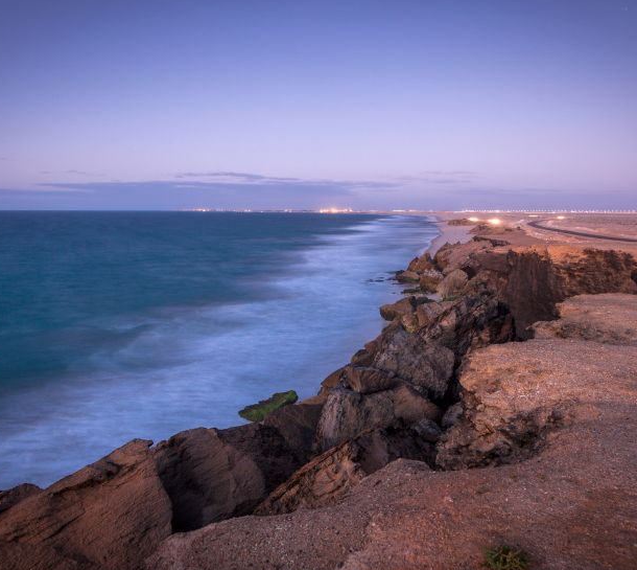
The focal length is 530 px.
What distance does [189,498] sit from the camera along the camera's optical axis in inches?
327

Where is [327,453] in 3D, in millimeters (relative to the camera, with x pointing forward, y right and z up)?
(8305, 140, -2649)

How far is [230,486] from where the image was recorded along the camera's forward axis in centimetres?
852

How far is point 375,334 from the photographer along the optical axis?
26.1 metres

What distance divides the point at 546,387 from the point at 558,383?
0.75 feet

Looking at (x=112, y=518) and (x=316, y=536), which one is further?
(x=112, y=518)

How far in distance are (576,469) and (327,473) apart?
3.43 meters

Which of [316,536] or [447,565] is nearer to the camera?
[447,565]

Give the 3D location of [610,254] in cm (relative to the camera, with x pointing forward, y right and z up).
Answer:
(1764, 971, 100)

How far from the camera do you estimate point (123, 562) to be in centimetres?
694

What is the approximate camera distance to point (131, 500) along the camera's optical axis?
7513 mm

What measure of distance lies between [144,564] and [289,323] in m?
23.7

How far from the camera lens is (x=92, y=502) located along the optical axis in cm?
758

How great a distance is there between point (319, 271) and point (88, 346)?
30.4 meters

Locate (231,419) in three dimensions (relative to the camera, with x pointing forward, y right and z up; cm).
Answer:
(1693, -280, -433)

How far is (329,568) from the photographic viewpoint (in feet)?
17.8

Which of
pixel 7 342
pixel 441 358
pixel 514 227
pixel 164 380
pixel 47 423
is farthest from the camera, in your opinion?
pixel 514 227

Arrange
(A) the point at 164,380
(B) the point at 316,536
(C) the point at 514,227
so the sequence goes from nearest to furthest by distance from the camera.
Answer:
(B) the point at 316,536, (A) the point at 164,380, (C) the point at 514,227

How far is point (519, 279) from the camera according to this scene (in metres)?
21.4

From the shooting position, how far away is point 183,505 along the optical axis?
8.14 m

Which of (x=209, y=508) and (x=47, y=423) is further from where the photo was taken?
(x=47, y=423)

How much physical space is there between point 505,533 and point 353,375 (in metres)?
6.23

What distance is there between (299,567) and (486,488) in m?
2.28
